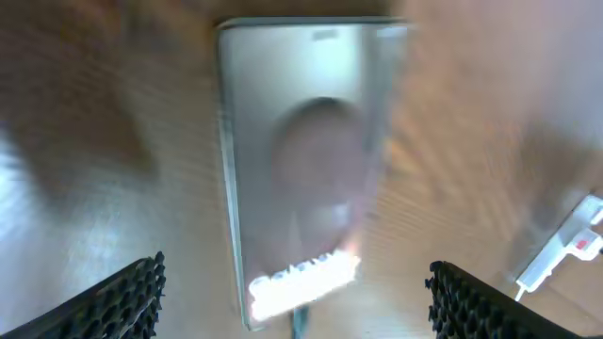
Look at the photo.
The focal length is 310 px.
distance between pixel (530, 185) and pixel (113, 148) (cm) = 37.7
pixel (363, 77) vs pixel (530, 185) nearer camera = pixel (363, 77)
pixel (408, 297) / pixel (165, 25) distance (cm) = 30.5
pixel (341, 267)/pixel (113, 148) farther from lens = pixel (341, 267)
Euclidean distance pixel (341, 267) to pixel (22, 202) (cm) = 14.4
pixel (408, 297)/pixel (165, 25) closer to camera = pixel (165, 25)
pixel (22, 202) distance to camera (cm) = 8.4
